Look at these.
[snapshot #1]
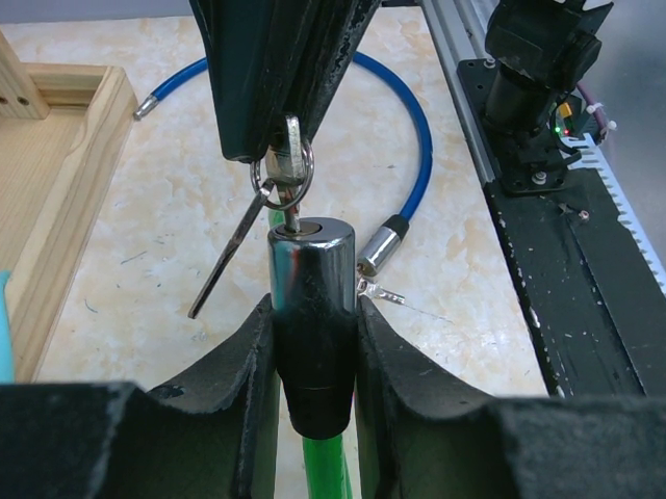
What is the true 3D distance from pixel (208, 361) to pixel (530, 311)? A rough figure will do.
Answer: ~0.35 m
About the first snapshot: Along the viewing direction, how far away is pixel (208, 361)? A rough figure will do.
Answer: Close to 0.09 m.
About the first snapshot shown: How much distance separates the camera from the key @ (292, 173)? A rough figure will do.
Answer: Looks like 0.10 m.
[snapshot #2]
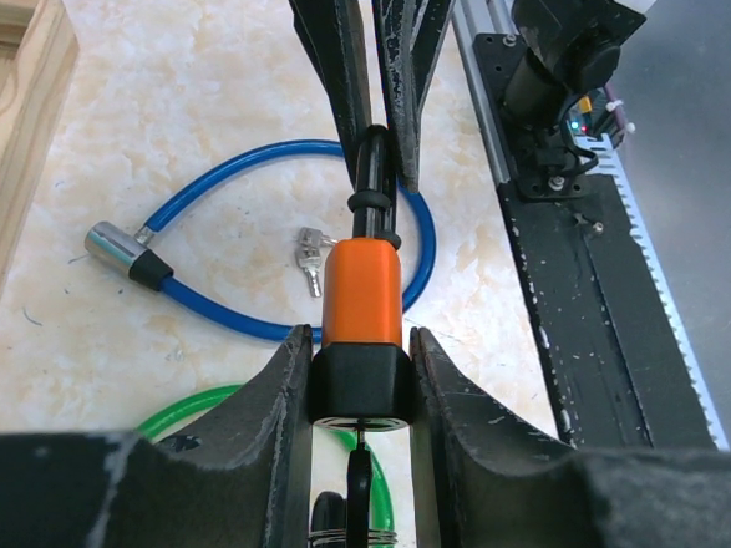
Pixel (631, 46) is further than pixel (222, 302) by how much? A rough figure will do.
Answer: By about 0.21 m.
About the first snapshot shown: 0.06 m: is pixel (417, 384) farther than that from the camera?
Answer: Yep.
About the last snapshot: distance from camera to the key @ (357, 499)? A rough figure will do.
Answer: 0.12 m or so.
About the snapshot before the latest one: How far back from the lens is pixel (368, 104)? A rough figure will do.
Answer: 0.51 m.
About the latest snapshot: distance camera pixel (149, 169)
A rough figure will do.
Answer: Its depth is about 0.42 m.
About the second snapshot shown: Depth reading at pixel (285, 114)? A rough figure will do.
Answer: Depth: 0.47 m.
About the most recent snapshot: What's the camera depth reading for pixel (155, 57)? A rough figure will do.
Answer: Depth: 0.47 m.
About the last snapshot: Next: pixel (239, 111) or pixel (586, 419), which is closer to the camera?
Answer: Should be pixel (586, 419).
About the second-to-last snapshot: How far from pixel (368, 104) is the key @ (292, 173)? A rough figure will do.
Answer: Close to 0.43 m.
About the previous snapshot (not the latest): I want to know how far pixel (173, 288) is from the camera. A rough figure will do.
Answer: About 0.38 m from the camera.
